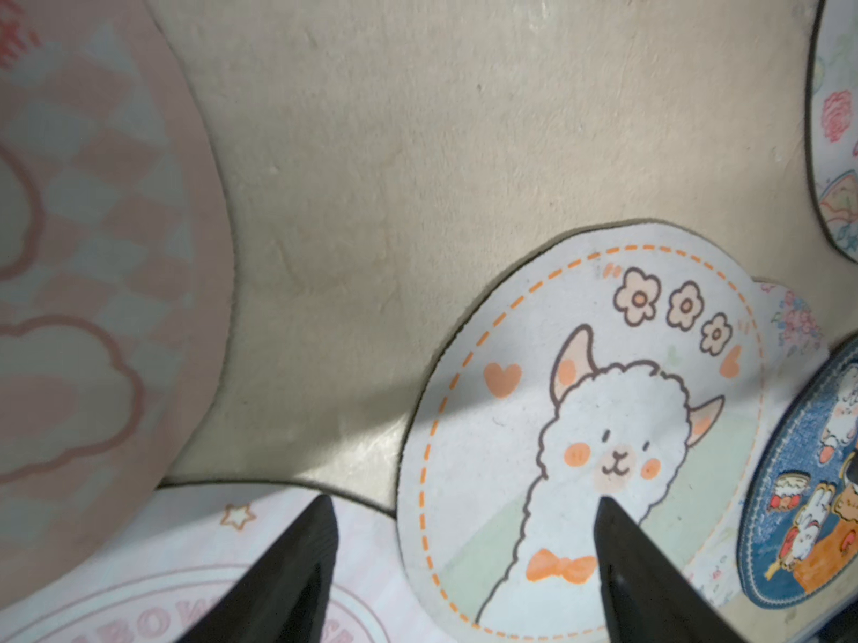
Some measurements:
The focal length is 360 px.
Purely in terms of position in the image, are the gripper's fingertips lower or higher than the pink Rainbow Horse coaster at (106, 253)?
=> Lower.
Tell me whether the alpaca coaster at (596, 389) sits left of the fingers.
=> No.
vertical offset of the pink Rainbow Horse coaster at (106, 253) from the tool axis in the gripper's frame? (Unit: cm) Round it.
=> up: 6
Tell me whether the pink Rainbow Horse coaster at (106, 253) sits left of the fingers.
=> Yes.
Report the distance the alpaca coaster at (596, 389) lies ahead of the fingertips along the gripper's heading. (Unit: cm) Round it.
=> 5
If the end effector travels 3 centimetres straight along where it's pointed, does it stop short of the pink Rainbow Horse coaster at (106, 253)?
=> No.
